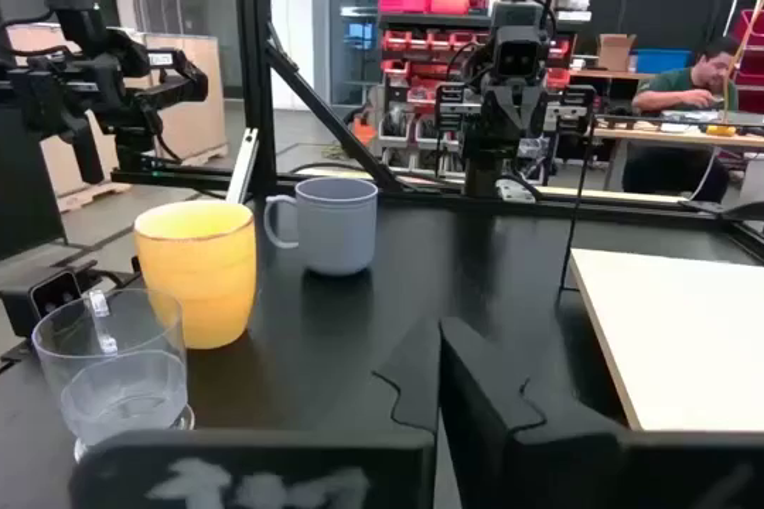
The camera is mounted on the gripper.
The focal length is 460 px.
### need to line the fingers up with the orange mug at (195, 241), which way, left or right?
From what I can see, left.

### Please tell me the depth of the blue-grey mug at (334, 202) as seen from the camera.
It's roughly 44.6 centimetres from the lens.

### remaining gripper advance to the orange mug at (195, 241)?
Roughly 20.0 centimetres ahead of the tips.

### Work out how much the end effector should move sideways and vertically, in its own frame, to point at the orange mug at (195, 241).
It's 14.6 centimetres left and 4.5 centimetres down.

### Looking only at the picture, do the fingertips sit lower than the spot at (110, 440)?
No.

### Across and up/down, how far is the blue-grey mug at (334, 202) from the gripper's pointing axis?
Shift 6.8 centimetres left and 5.3 centimetres down.

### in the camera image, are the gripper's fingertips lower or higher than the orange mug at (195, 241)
In the camera image, the gripper's fingertips appear lower than the orange mug at (195, 241).

